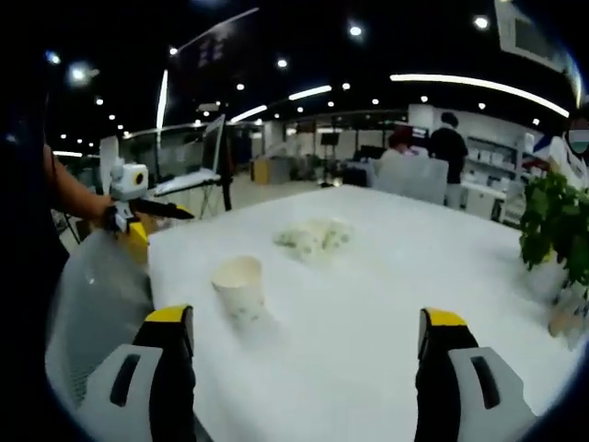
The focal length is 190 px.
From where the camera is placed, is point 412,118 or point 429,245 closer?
point 429,245

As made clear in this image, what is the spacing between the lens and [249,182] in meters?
5.667

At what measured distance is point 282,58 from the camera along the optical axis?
2605 mm

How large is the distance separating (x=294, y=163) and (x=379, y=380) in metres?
5.800

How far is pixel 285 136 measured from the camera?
5.402 metres

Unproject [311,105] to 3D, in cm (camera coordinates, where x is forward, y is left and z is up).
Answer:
(500.0, -23.4, 348.6)

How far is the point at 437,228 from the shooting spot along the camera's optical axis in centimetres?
59.0

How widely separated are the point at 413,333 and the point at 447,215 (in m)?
0.758

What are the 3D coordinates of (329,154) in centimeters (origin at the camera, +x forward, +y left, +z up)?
(547.0, -75.0, 204.6)

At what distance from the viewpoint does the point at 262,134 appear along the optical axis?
209.25 inches

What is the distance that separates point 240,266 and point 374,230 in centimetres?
45.6

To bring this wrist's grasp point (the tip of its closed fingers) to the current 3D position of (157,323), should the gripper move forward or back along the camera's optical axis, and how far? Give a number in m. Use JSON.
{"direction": "back", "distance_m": 0.060}

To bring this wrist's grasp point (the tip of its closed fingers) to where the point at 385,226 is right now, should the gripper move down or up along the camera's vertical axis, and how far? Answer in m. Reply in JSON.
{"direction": "up", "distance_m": 0.047}

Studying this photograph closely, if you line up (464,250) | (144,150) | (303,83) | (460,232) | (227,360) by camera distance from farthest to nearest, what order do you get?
(144,150) > (303,83) > (460,232) > (464,250) > (227,360)

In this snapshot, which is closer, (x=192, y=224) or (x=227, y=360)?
(x=227, y=360)

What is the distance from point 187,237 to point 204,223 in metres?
0.120

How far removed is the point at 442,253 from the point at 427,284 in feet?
0.568

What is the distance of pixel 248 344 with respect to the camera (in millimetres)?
221

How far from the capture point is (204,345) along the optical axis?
0.682ft

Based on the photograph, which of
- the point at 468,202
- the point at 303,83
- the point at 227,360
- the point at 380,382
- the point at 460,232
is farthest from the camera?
the point at 303,83

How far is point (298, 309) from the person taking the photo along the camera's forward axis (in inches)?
11.44

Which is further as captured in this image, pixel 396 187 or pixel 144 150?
pixel 144 150

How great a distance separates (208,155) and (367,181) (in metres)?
3.915

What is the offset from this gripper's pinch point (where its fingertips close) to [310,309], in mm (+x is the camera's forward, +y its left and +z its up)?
(163, 0, -82)

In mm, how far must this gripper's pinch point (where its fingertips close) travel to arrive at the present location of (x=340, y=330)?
162

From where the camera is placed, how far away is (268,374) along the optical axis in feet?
0.590

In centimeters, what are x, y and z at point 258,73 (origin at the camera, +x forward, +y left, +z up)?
(308.8, 94.6, 313.1)
